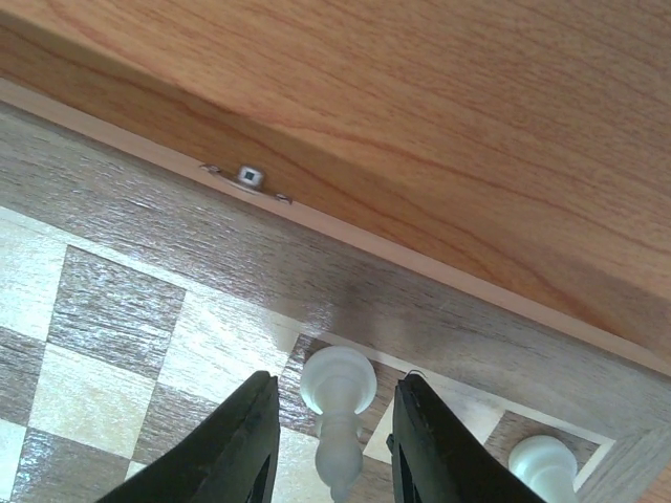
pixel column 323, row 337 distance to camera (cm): 10.7
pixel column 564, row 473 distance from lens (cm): 10.8
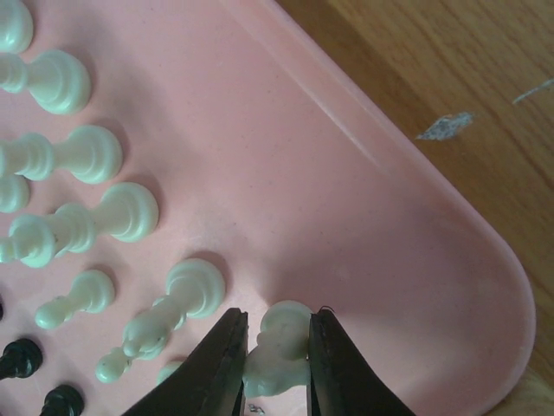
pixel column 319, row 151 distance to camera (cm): 9.5
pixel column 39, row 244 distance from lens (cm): 7.7
